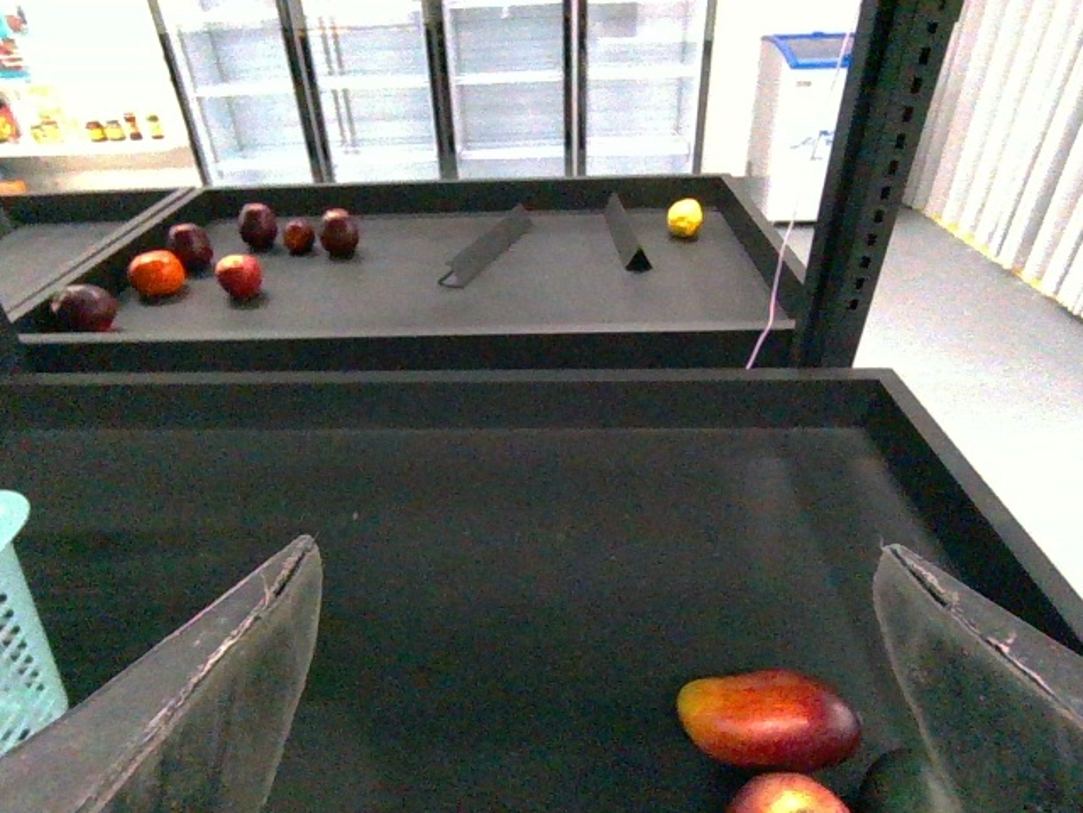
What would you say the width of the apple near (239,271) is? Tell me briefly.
2.8 in or so.
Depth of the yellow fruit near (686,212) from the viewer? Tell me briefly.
54.0 in from the camera.
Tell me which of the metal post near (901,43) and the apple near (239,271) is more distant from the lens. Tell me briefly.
The apple is the farther one.
